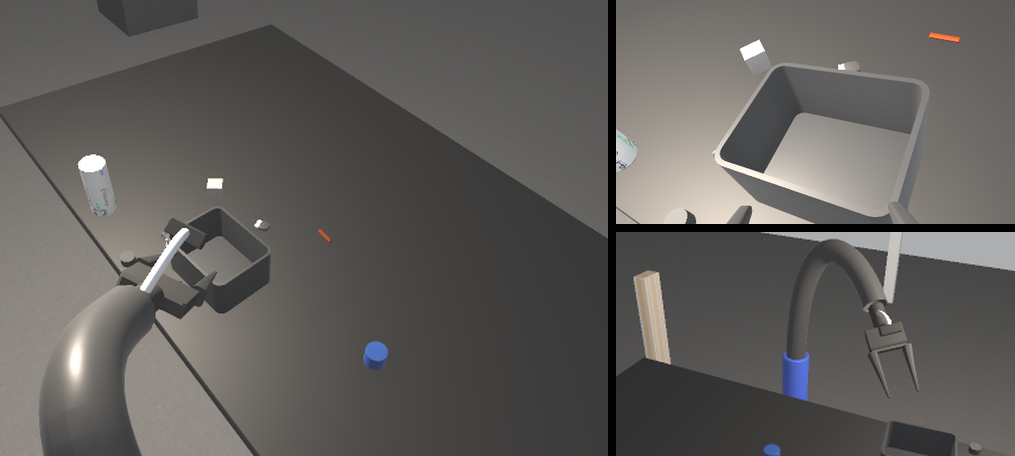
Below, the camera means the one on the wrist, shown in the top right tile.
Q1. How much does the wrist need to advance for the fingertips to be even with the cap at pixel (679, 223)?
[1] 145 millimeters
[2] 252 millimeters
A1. 1

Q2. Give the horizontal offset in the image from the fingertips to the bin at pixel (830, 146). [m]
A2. Right: 0.015 meters

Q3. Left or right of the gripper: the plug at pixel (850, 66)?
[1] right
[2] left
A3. 1

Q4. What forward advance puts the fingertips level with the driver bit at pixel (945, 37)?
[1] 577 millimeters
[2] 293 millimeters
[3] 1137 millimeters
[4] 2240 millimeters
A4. 2

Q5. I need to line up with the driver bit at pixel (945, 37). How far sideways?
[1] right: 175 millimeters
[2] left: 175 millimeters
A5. 1

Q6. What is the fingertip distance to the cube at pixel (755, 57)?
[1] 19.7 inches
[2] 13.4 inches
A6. 2

